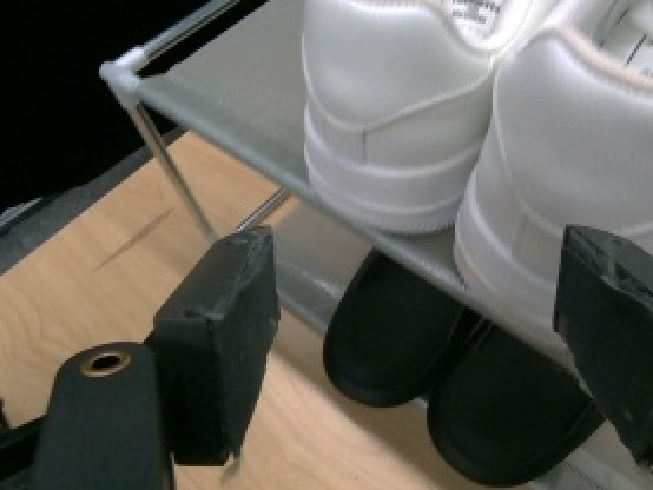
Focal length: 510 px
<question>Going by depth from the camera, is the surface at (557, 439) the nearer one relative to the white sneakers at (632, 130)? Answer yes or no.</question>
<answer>No</answer>
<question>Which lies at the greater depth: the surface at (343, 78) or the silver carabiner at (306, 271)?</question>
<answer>Not in frame</answer>
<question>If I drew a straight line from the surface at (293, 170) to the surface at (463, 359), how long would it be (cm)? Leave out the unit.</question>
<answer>18.8</answer>
